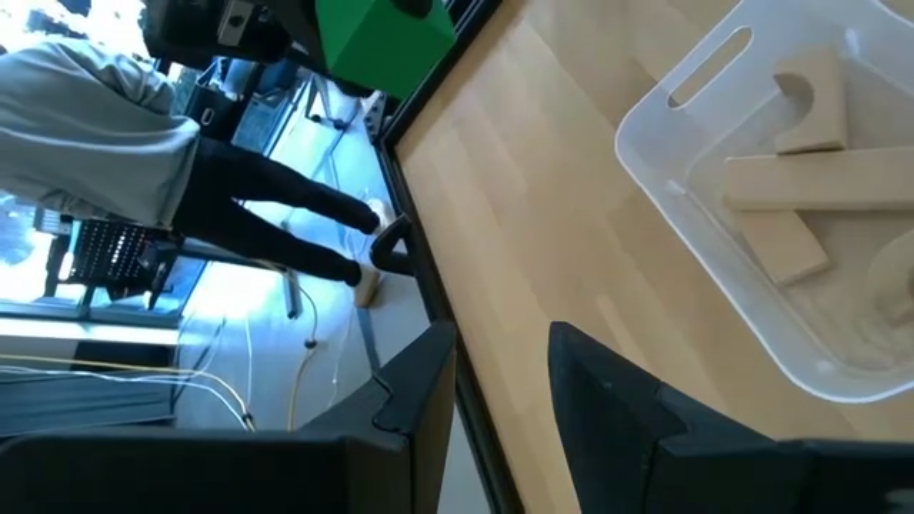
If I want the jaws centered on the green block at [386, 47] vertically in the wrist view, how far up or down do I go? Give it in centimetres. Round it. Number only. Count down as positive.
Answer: -7
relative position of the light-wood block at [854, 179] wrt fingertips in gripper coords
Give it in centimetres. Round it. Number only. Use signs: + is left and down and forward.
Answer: -20, -1, +15
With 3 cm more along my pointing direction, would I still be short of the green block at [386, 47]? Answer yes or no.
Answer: yes
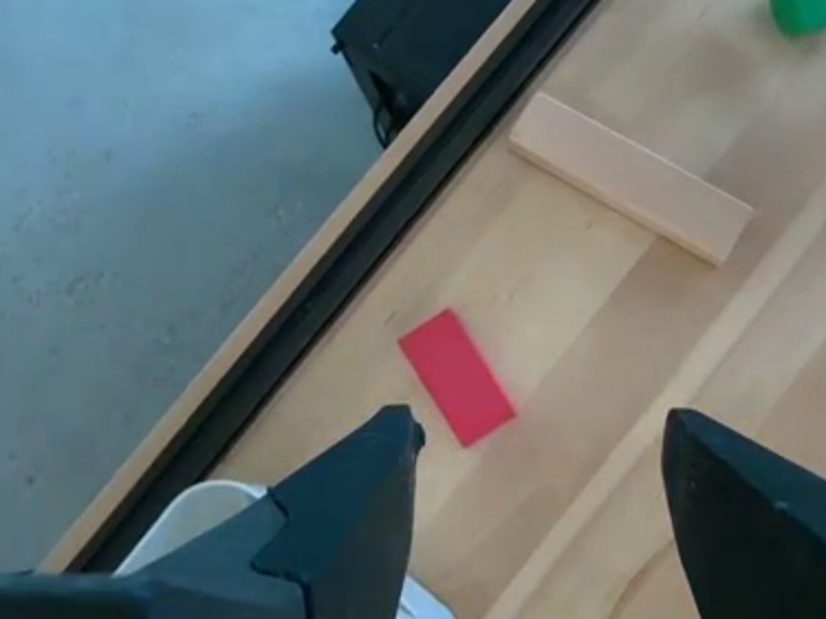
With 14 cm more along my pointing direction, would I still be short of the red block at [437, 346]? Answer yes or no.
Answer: yes
